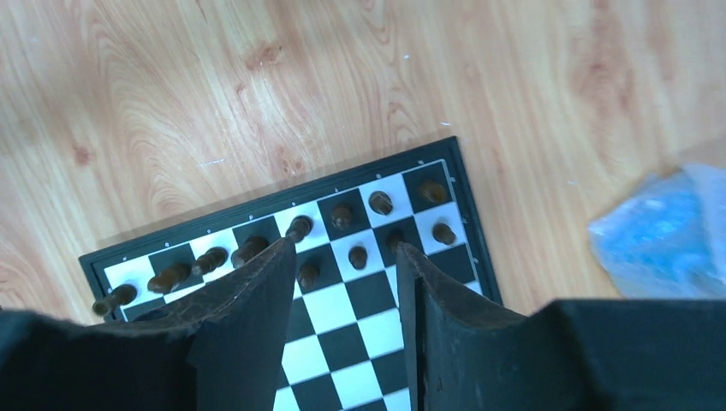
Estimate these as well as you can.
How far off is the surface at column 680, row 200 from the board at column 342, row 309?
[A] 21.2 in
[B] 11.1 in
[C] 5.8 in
[B] 11.1 in
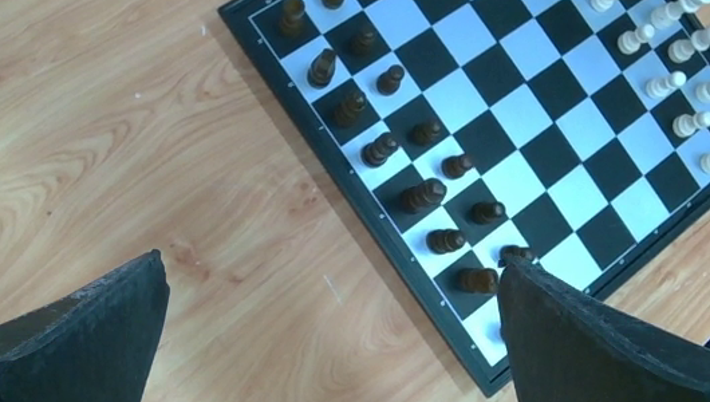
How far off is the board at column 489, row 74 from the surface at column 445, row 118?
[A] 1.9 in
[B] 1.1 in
[A] 1.9 in
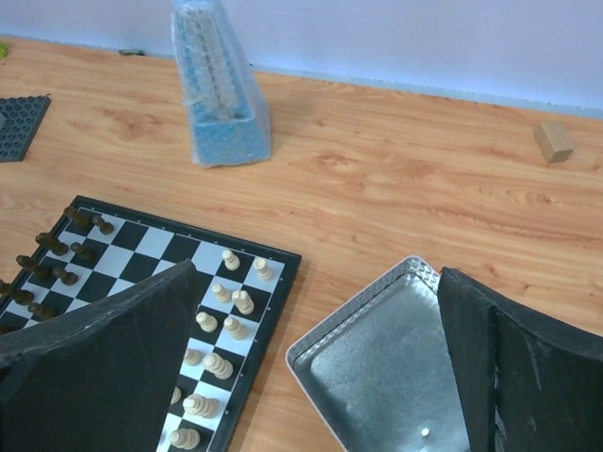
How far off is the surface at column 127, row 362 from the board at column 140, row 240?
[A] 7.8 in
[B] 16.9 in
[B] 16.9 in
